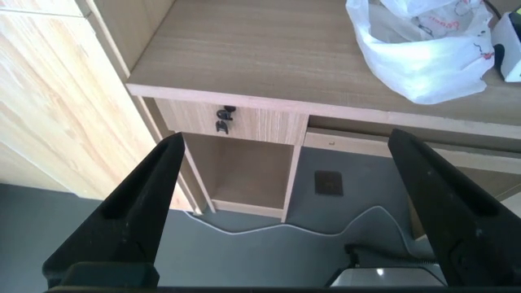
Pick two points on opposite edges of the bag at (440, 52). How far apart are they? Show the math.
True size ≈ 20.9 cm
Endpoints: (362, 52), (492, 52)
Apparent size = 492 − 362 = 130 px
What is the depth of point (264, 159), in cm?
105.0
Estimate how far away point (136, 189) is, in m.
0.097
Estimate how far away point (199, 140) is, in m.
0.745
